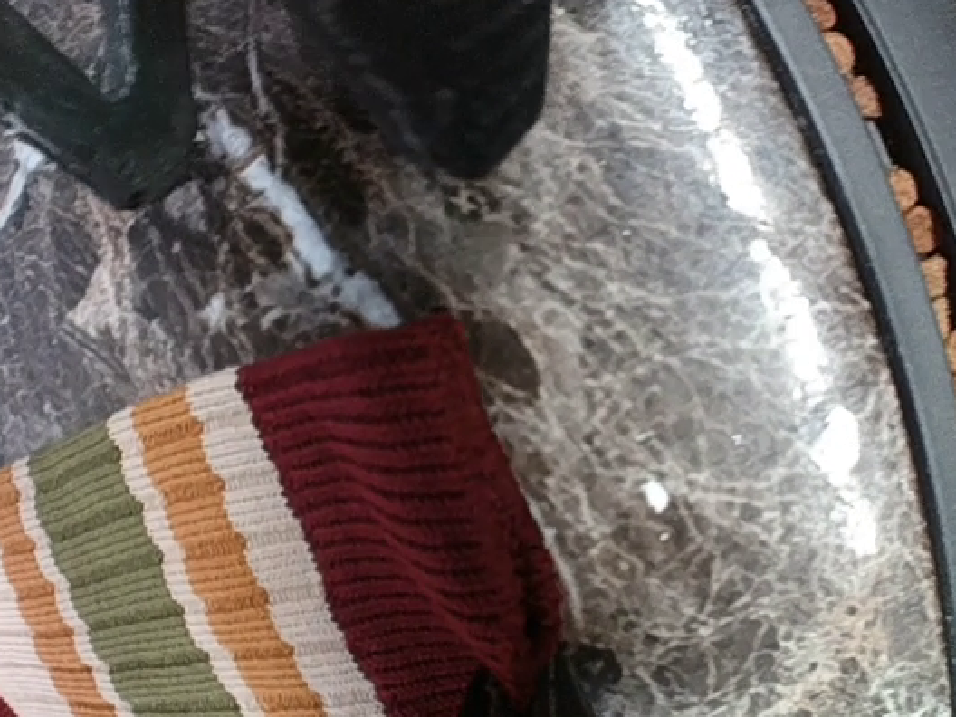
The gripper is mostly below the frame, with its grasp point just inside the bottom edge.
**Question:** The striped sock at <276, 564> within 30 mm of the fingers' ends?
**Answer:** no

